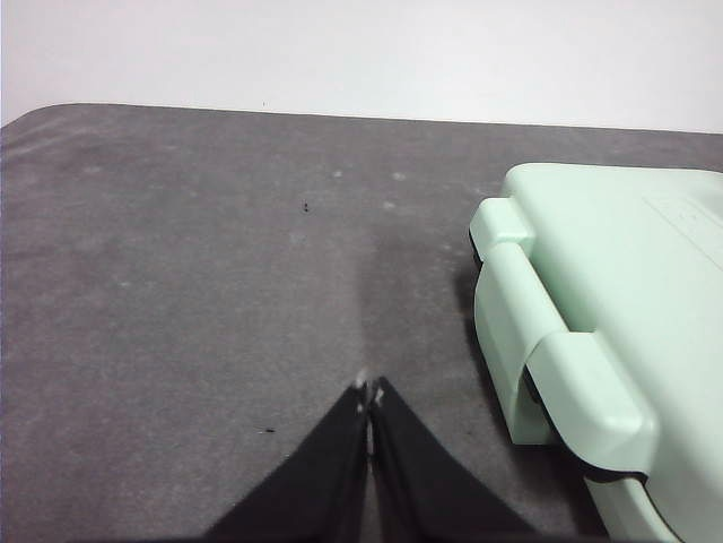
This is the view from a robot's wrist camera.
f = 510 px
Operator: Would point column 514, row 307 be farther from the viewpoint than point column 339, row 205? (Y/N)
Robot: N
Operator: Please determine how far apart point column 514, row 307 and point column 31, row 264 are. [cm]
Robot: 32.8 centimeters
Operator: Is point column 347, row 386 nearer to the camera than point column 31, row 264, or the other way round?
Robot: Point column 347, row 386
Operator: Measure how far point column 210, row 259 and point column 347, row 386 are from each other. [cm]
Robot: 15.9 centimeters
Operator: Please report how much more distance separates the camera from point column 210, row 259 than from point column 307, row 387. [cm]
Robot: 9.8 centimeters
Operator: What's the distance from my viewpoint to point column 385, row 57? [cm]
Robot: 65.6 centimeters
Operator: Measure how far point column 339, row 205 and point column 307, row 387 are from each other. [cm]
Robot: 22.3 centimeters
